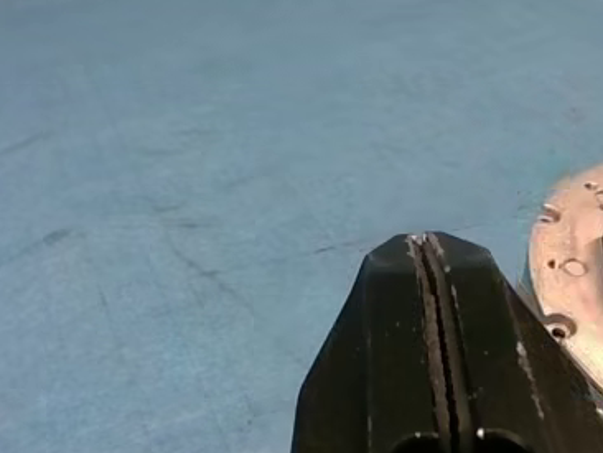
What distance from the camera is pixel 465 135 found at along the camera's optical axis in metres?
0.243

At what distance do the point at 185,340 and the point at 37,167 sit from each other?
0.101m

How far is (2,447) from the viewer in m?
0.170

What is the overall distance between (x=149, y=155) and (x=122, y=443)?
11.2cm

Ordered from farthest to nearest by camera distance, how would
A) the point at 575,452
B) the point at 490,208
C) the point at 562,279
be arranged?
the point at 490,208 > the point at 562,279 > the point at 575,452

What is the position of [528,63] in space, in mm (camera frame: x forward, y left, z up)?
(275, -100, 72)

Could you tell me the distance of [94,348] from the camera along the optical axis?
190 millimetres

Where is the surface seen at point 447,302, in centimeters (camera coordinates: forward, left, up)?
(7.8, -1.8, -0.9)

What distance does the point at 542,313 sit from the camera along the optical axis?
0.430ft

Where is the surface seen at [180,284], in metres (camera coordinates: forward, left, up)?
(0.204, 0.036, -0.017)

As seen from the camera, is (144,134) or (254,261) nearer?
(254,261)

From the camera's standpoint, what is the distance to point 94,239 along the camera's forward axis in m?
0.220

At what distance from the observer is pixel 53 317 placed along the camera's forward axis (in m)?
0.199

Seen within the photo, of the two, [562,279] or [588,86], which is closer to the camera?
[562,279]

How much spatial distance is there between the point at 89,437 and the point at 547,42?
0.806 feet

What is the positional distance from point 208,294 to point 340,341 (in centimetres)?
12.7

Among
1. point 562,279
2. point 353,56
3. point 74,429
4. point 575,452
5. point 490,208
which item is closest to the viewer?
point 575,452

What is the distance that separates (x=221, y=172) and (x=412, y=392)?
179 millimetres

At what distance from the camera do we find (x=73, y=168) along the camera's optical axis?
24.5 cm

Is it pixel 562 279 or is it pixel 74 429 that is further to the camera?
pixel 74 429

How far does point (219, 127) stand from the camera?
255mm

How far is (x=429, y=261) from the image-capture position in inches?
3.38

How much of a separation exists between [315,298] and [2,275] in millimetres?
98
